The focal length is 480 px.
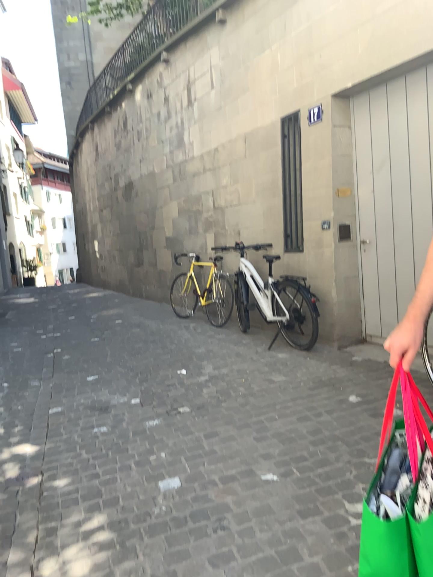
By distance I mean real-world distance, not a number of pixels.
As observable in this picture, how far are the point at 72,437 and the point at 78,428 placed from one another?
5.6 inches

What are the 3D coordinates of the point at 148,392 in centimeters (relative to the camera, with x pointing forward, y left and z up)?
(396, 56, -87)

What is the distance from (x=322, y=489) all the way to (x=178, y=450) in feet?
3.05

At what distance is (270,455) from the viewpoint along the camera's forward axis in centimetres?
266

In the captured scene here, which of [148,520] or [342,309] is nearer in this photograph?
[148,520]

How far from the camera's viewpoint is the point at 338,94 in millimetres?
4484

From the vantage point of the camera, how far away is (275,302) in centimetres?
493

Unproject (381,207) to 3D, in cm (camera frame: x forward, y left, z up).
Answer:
(439, -149, 72)

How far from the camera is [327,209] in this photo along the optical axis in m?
4.60

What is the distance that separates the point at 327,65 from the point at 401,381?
3.97 metres

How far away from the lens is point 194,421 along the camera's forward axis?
10.7ft

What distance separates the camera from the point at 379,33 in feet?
12.8

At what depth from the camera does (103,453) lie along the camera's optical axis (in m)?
2.93

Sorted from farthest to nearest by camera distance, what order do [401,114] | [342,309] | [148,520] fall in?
[342,309]
[401,114]
[148,520]

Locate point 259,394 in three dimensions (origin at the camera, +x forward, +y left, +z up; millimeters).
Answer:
(3643, -317, -814)

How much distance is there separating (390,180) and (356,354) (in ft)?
5.23

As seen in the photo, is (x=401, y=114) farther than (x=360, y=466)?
Yes

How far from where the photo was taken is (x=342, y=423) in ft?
9.73

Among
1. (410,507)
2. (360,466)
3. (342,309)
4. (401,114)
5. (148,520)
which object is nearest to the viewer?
(410,507)

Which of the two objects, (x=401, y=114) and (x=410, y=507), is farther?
(x=401, y=114)

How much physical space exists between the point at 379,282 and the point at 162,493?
3.00 metres

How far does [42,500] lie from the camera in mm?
2467

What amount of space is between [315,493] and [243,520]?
0.38 meters
